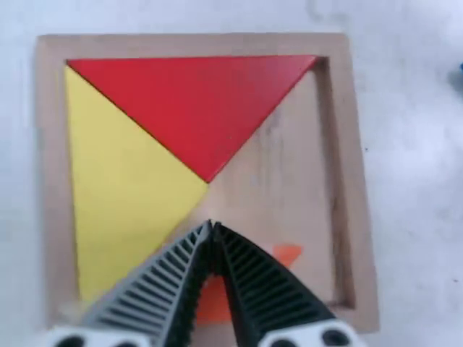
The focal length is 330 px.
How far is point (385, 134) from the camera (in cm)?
14.4
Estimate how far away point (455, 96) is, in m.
0.150
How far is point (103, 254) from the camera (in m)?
0.120
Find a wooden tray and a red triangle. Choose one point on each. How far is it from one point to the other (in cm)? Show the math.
Wooden tray: at (347, 144), depth ≈ 13.5 cm
Red triangle: at (196, 100), depth ≈ 12.8 cm
Difference across the image ≈ 6.4 cm
Depth difference = 13.5 - 12.8 = 0.7 cm
Total distance = sqrt(difference across the image^2 + depth difference^2) = sqrt(6.4^2 + 0.7^2) = 6.4 cm
